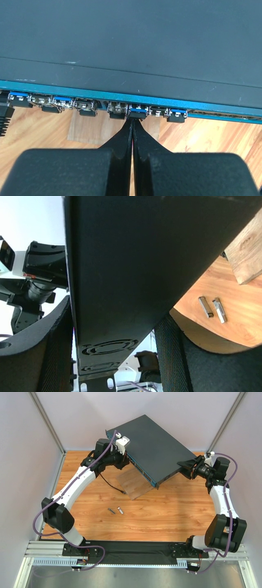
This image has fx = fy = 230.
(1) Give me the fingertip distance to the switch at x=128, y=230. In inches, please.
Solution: 4.0 inches
